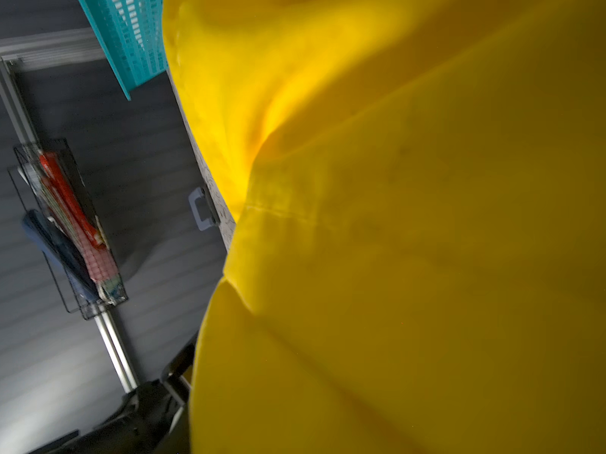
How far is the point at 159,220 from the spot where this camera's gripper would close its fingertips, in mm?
715

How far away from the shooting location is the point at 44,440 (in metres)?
0.595

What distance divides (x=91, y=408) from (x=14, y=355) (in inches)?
9.21

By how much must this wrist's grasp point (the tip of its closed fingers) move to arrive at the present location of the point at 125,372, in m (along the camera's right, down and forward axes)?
(-0.490, 0.334, 0.569)

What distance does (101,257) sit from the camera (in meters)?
0.514

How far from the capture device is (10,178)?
1.711ft

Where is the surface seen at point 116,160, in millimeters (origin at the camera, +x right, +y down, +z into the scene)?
(-505, -168, 623)

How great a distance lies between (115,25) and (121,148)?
0.452m

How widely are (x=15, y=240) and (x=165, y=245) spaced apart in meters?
0.346

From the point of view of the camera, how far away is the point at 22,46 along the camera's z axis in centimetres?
49.0

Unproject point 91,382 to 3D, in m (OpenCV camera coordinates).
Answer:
(-0.584, 0.403, 0.636)

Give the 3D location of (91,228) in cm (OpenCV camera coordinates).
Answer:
(-46.5, 0.3, 50.0)

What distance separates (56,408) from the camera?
0.602m

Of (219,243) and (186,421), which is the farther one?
(219,243)

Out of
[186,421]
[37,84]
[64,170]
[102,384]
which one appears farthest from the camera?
[102,384]

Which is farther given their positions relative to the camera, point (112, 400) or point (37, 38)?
point (112, 400)

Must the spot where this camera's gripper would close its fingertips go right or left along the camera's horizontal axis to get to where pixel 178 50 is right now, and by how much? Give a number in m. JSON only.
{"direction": "left", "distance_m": 0.045}

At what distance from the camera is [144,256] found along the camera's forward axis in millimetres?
674

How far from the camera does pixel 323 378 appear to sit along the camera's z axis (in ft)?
0.253

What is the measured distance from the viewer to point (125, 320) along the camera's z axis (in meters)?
0.663

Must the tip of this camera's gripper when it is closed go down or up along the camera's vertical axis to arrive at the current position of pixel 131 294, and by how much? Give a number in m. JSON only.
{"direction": "down", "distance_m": 0.131}

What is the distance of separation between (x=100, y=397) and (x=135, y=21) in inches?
33.58

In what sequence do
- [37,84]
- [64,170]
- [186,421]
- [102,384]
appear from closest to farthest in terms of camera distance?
[186,421] < [64,170] < [37,84] < [102,384]

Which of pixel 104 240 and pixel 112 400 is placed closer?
pixel 104 240

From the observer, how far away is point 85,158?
591 millimetres

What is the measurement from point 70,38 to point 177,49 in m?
0.740
